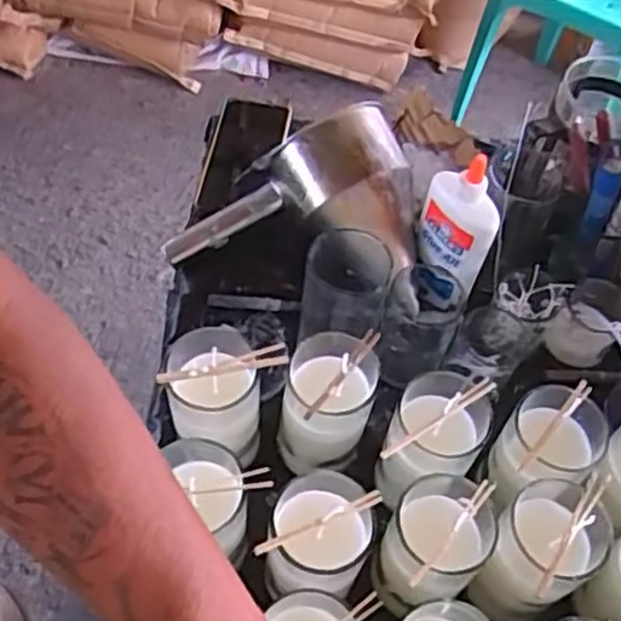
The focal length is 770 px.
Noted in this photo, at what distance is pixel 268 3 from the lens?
1614mm

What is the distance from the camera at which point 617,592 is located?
52.6 cm

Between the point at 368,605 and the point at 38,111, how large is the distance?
1584 millimetres

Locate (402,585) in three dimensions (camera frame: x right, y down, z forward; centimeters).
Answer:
(6.5, 19.3, 53.8)

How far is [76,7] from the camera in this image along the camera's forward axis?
1.64 meters

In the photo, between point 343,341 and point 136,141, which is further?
point 136,141

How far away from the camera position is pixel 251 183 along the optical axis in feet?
2.45

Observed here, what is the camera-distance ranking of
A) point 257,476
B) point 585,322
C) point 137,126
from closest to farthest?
point 257,476 < point 585,322 < point 137,126

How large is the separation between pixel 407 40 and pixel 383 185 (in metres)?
1.14

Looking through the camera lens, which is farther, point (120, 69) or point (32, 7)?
point (120, 69)

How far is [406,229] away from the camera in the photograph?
706 millimetres

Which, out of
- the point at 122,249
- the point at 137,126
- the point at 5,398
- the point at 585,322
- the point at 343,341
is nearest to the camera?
the point at 5,398

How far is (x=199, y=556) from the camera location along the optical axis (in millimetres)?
342

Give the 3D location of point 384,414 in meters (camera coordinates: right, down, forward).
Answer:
(0.065, 0.091, 0.675)

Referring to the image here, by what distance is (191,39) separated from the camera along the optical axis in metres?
1.67

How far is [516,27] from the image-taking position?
2.02m

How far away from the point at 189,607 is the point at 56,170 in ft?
4.90

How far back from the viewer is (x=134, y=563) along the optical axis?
327mm

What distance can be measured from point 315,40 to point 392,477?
1341mm

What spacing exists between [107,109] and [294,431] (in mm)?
1383

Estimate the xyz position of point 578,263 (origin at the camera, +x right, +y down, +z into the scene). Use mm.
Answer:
(262, -46, 756)

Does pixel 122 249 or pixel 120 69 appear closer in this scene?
pixel 122 249

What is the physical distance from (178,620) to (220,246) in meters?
0.46
